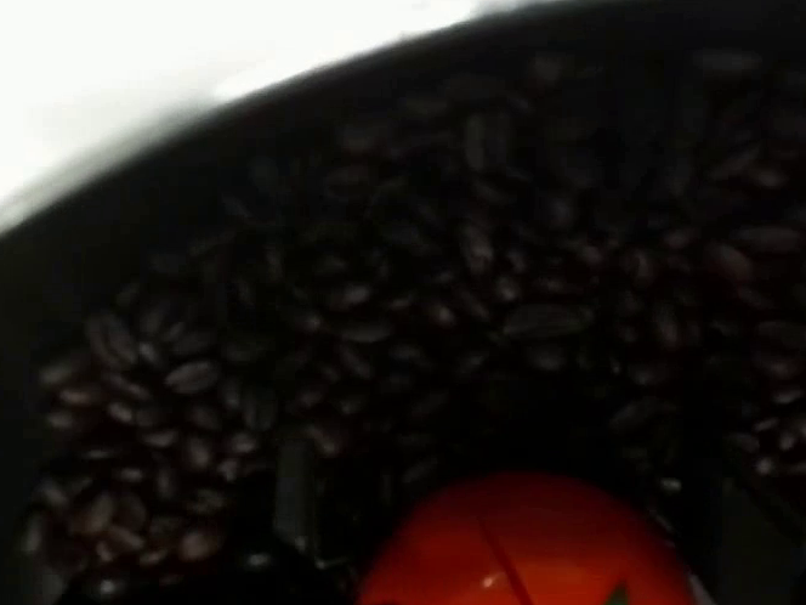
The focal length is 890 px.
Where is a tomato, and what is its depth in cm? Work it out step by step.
Position in the image: (524, 567)
Edge pixels: (372, 566), (693, 596)
Size in pixels = sqrt((693 - 372)**2 + (596 - 566)**2) = 322 px
Physical size ~ 5.4 cm
Depth = focal length * physical size / size in pixels = 890 * 5.4 / 322 = 14.9 cm
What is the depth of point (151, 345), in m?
0.17
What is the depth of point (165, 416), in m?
0.17
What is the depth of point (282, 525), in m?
0.13
